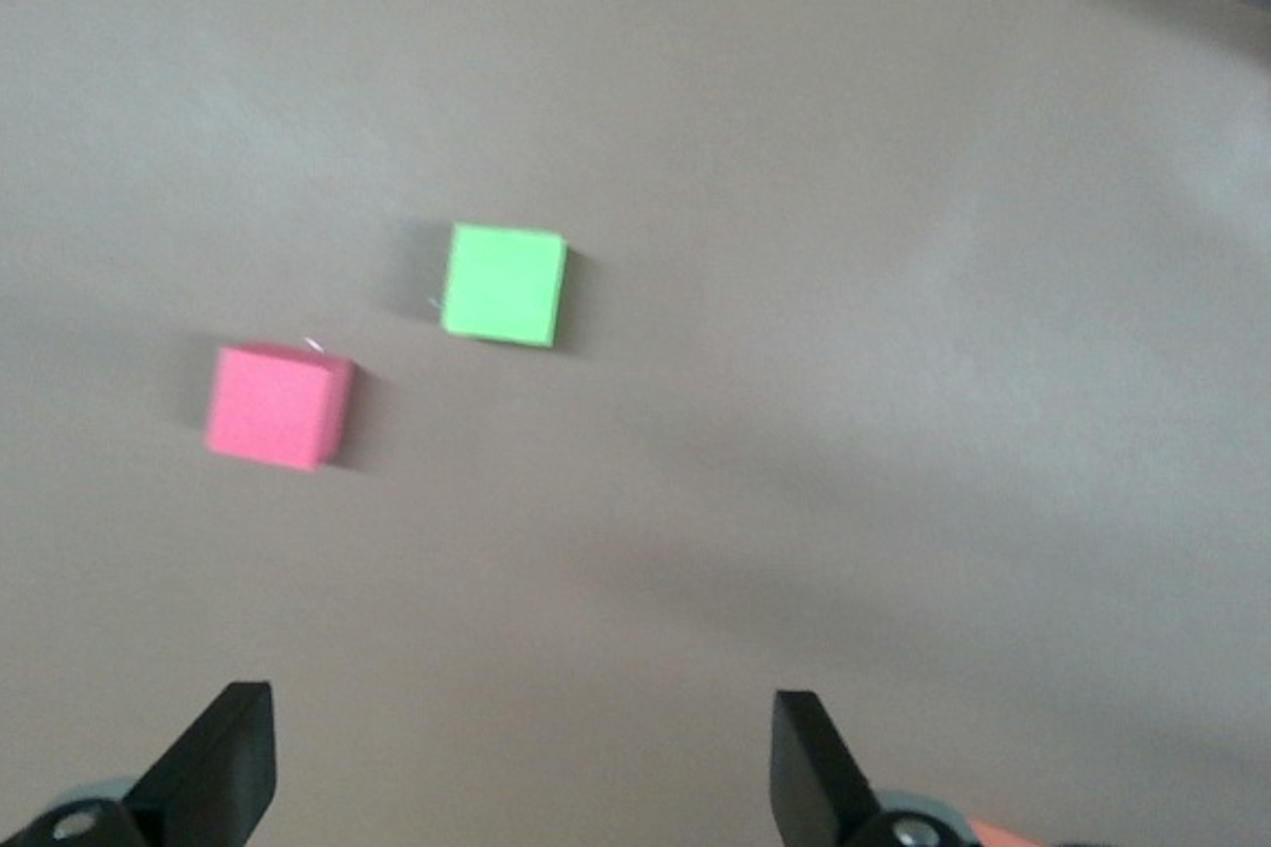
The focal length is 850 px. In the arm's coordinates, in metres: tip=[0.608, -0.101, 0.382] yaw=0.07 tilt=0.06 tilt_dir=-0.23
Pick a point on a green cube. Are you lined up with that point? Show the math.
Green cube: pixel (508, 285)
Where the gripper would land: (530, 447)
Error right in the image ≈ -0.009 m
Error up in the image ≈ 0.100 m
Image right, in the arm's axes = (cos(yaw), sin(yaw)) = (cos(0.07), sin(0.07)) = (0.998, 0.070)
Image up, in the arm's axes = (-sin(yaw), cos(yaw)) = (-0.070, 0.998)
Move = error right * image right + error up * image up = -0.009 * (0.998, 0.070) + 0.100 * (-0.070, 0.998) = (-0.016, 0.099) m
New position = tip + move = (0.608, -0.101) + (-0.016, 0.099) = (0.592, -0.002) m
Length of the move = sqrt((-0.016)^2 + 0.099^2) = 0.100 m
Lined up (within 0.02 m)? 0.100 >= 0.02, so no
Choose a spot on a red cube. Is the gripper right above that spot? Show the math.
Red cube: pixel (281, 405)
Where the gripper would land: (530, 447)
Error right in the image ≈ -0.139 m
Error up in the image ≈ 0.037 m
Image right, in the arm's axes = (cos(yaw), sin(yaw)) = (cos(0.07), sin(0.07)) = (0.998, 0.070)
Image up, in the arm's axes = (-sin(yaw), cos(yaw)) = (-0.070, 0.998)
Move = error right * image right + error up * image up = -0.139 * (0.998, 0.070) + 0.037 * (-0.070, 0.998) = (-0.141, 0.027) m
New position = tip + move = (0.608, -0.101) + (-0.141, 0.027) = (0.467, -0.074) m
Length of the move = sqrt((-0.141)^2 + 0.027^2) = 0.144 m
Lined up (within 0.02 m)? 0.144 >= 0.02, so no
